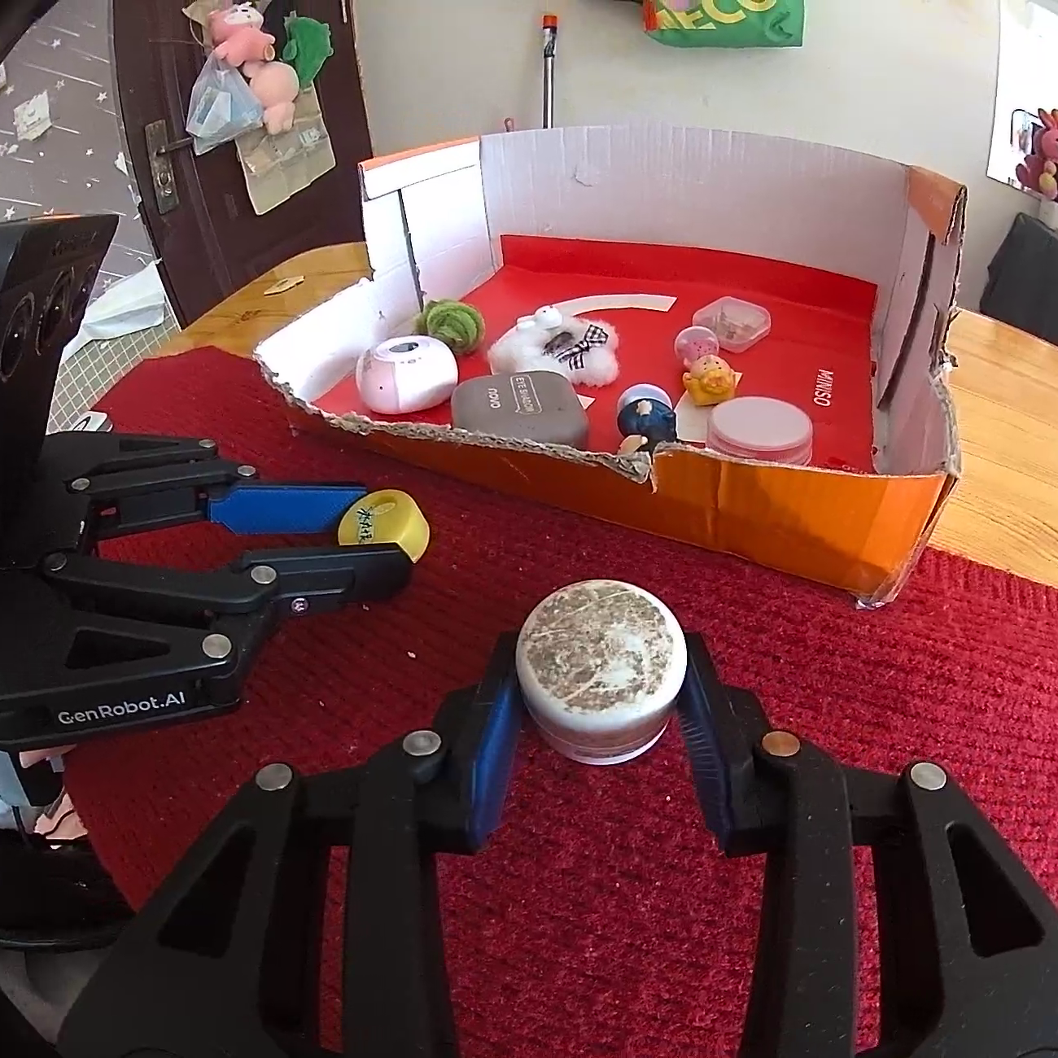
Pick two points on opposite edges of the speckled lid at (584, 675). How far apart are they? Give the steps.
Physical size ≈ 3.3 cm
Edges: (520, 687), (687, 656)
Size in the image = √((687 - 520)² + (687 - 656)²) = 170 px
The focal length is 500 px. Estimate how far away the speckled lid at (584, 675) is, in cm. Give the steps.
Depth = focal length · physical size / size in the image = 500 · 3.3 / 170 = 9.7 cm
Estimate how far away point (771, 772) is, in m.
0.070
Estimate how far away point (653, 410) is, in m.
0.172
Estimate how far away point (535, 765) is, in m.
0.115
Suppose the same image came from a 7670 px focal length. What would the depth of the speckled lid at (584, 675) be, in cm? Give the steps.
Depth = focal length · physical size / size in the image = 7670 · 3.3 / 170 = 148.9 cm
